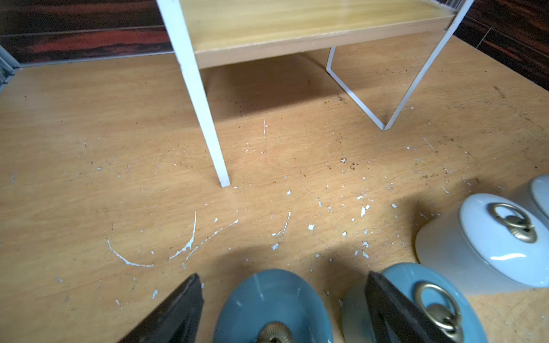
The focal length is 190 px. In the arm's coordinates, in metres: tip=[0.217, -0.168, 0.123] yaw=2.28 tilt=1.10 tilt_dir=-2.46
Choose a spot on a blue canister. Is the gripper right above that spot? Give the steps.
Blue canister: pixel (272, 309)
Spot straight below the gripper: (277, 293)
Offset right in the image ≈ -0.003 m
Offset up in the image ≈ -0.008 m
Image right, in the arm's axes = (cos(yaw), sin(yaw)) = (cos(2.28), sin(2.28)) = (-0.651, 0.759)
Image up, in the arm's axes = (-sin(yaw), cos(yaw)) = (-0.759, -0.651)
Move = offset right * image right + offset up * image up = -0.003 * (-0.651, 0.759) + (-0.008) * (-0.759, -0.651) = (0.008, 0.003) m
Goal = tip + move = (0.217, -0.168) + (0.008, 0.003) = (0.225, -0.165) m
Distance to move = sqrt(0.008^2 + 0.003^2) = 0.009 m
Lined up (within 0.02 m)? 0.009 < 0.02, so yes
